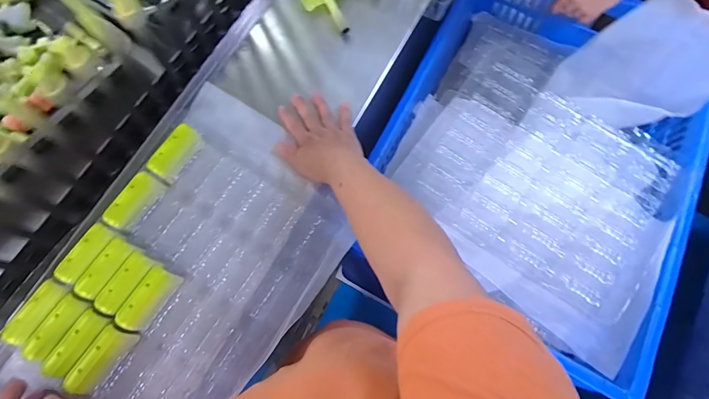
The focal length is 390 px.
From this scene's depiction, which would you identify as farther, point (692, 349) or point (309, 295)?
point (692, 349)

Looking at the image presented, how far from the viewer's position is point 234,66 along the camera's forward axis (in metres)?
0.60

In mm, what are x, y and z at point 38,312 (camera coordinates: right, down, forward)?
(-373, 133, 460)

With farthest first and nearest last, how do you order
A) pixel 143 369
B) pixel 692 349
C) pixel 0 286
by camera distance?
pixel 692 349
pixel 0 286
pixel 143 369

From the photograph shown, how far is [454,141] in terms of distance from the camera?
612 millimetres

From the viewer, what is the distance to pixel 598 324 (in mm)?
565

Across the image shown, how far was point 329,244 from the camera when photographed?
0.51 m

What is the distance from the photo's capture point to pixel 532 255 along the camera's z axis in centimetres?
56.4

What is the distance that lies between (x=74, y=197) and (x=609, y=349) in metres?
0.78

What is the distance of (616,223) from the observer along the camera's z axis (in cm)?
56.6

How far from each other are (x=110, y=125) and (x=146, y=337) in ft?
0.98

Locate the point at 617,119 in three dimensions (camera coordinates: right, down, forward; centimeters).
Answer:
(49.7, -15.1, 73.5)

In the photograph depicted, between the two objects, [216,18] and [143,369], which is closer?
[143,369]

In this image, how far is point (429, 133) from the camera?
2.088 feet

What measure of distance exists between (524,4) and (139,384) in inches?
37.24

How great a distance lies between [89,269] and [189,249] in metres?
0.11

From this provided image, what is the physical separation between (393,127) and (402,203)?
26.4 cm

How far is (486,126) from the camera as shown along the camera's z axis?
2.001 ft

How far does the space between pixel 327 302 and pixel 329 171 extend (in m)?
0.16

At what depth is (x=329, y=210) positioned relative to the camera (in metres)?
0.53

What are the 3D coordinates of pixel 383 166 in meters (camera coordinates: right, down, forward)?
(0.048, -0.055, 0.649)

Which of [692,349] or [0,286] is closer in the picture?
[0,286]

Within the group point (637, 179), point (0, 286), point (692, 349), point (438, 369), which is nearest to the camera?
point (438, 369)
